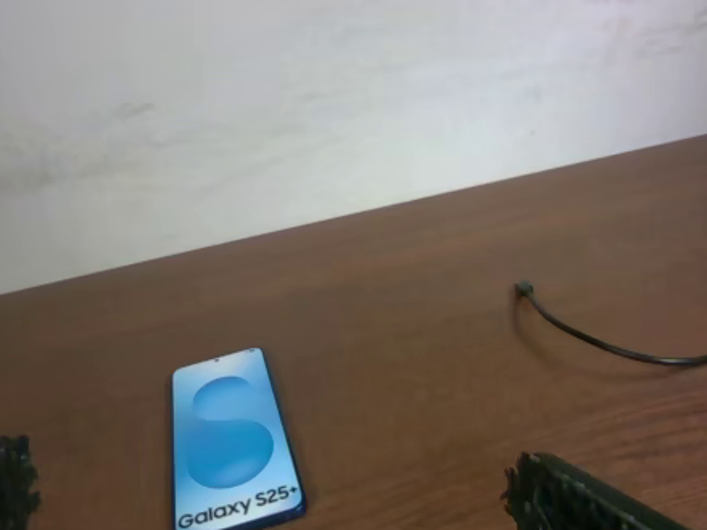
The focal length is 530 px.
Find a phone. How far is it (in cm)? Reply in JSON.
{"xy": [239, 493], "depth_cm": 30.0}
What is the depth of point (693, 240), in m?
0.46
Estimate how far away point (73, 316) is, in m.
0.54
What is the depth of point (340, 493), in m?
0.30
